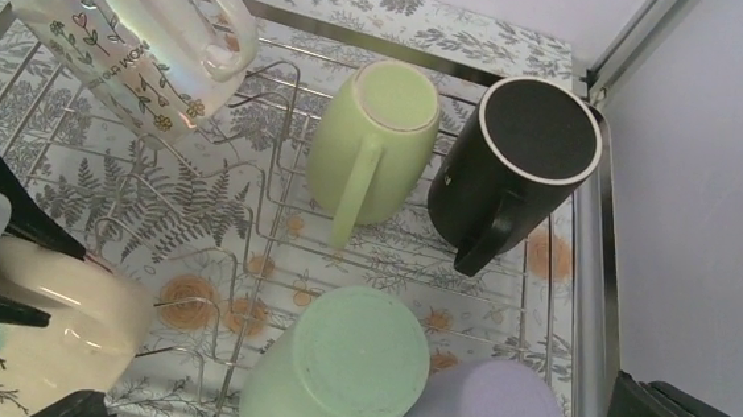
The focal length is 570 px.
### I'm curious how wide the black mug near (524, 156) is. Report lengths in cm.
7.6 centimetres.

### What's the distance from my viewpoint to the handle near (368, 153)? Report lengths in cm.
34.1 centimetres.

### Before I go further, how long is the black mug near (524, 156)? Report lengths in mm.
133 millimetres.

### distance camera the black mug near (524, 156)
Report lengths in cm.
33.9 centimetres.

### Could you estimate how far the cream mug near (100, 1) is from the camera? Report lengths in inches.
12.3 inches.

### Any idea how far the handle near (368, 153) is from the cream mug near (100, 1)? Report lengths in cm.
17.2 centimetres.

